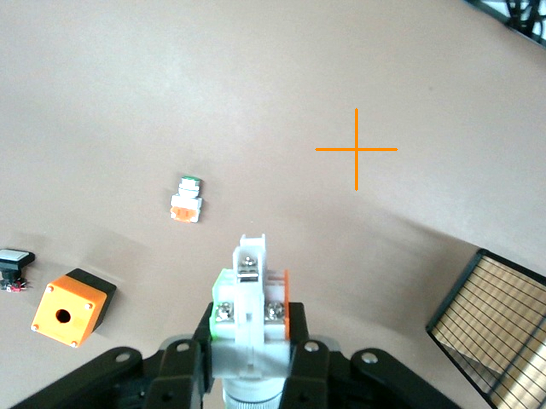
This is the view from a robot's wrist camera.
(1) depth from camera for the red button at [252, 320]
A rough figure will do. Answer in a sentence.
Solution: The z-distance from the camera to the red button at [252, 320] is 128 millimetres.
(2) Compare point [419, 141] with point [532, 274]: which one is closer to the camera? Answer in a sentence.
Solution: Comparing point [419, 141] and point [532, 274], the smaller distance from the camera belongs to point [532, 274].
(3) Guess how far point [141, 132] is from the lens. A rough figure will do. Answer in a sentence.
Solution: From the lens, point [141, 132] is about 476 millimetres away.
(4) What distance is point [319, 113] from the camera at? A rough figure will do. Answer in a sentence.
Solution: Point [319, 113] appears at a camera distance of 471 millimetres.
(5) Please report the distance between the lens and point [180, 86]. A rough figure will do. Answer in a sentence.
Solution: Point [180, 86] is at a depth of 465 millimetres.
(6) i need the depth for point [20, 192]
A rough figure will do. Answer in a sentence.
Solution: Relative to the camera, point [20, 192] sits at a depth of 493 millimetres.
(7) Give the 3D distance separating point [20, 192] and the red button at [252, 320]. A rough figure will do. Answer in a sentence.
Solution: Between point [20, 192] and the red button at [252, 320], the distance is 527 millimetres.
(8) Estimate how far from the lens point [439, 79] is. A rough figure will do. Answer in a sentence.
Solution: The depth of point [439, 79] is 462 millimetres.
